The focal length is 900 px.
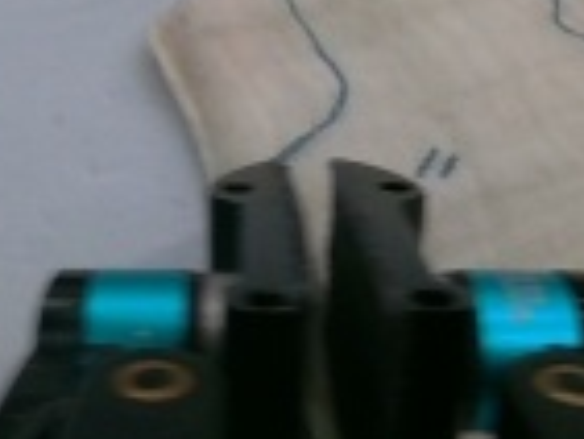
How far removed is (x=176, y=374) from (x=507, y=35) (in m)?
0.094

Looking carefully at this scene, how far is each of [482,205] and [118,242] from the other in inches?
1.98

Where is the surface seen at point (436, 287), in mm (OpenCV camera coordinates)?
(12, 6, 75)

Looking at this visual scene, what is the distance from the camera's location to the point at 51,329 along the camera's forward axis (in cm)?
7.9

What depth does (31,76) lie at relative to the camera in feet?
0.454

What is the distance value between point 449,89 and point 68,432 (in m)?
0.091

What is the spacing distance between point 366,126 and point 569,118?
1.15 inches

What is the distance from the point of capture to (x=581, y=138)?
0.131 meters

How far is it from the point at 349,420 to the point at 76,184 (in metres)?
0.062

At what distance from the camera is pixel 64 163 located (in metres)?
0.130

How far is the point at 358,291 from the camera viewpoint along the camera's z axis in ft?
0.271

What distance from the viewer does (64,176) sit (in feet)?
0.424

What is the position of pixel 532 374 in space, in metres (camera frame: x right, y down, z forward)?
(0.018, 0.012, 0.070)

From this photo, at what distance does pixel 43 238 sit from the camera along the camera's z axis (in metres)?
0.124

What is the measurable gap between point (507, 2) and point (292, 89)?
38 millimetres

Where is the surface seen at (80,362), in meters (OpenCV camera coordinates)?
(-0.019, 0.012, 0.078)

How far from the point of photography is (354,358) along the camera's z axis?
0.083 metres

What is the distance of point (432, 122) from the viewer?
13.3cm
